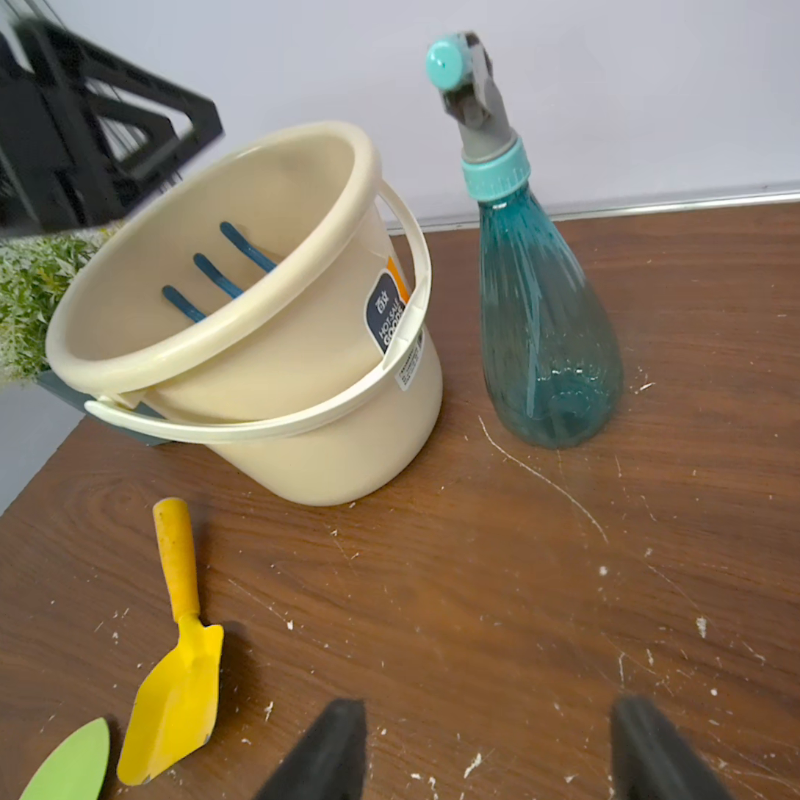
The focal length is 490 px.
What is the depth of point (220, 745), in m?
0.32
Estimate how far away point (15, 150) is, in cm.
18.9
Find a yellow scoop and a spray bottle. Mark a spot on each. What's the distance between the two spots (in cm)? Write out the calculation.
Yellow scoop: at (175, 705), depth ~ 33.6 cm
Spray bottle: at (552, 365), depth ~ 30.4 cm
Difference across the image ~ 33.0 cm
Depth difference = 33.6 - 30.4 = 3.2 cm
Straight-line distance = sqrt(difference across the image**2 + depth difference**2) = sqrt(33.0**2 + 3.2**2) = 33.2 cm
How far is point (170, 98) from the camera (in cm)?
23.6
